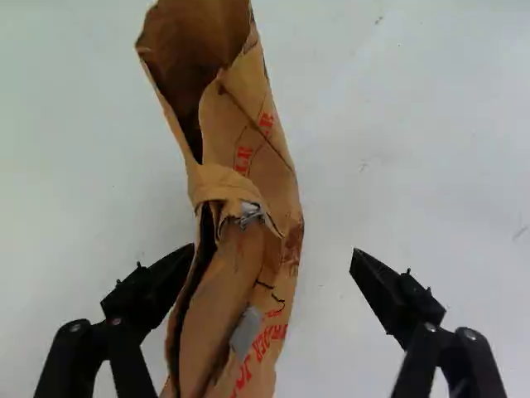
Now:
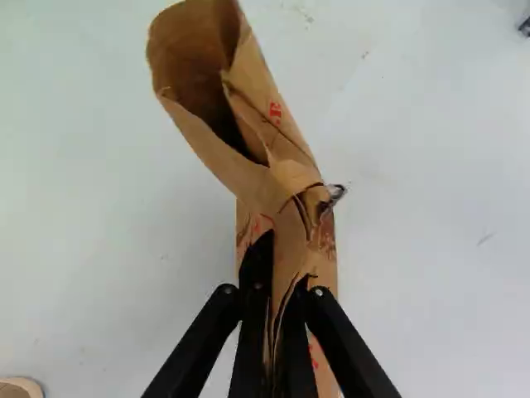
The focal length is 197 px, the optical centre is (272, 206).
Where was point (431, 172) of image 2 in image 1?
[460, 152]
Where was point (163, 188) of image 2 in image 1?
[138, 171]
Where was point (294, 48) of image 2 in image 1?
[297, 10]
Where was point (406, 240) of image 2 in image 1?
[433, 234]
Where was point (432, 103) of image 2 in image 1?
[458, 74]
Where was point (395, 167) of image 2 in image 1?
[418, 146]
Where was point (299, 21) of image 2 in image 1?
out of view
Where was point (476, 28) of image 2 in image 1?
out of view
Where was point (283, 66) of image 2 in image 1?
[284, 30]
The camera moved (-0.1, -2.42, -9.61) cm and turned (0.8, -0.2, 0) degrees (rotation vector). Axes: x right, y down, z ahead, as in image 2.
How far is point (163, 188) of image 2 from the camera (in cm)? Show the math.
Same point in image 1: (138, 171)
Lens distortion: small
Without the rotation = (138, 171) rotated by (-0.8, 0.2, 0) degrees = (139, 174)
Parallax in x = 139 - 163 = -24 px
Pixels from centre = 139 - 272 = -133 px
Depth = (focal length * move right - pixels from centre * move ahead) / parallax = (197 * (-0.1) - (-133) * (-9.61)) / (-24) = (-19.7 - 1278.13) / (-24) = -1297.83 / (-24) = 54.1 cm
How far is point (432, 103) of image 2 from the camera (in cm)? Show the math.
Same point in image 1: (458, 74)
Lens distortion: too large to triangulate
Depth: about 62.6 cm
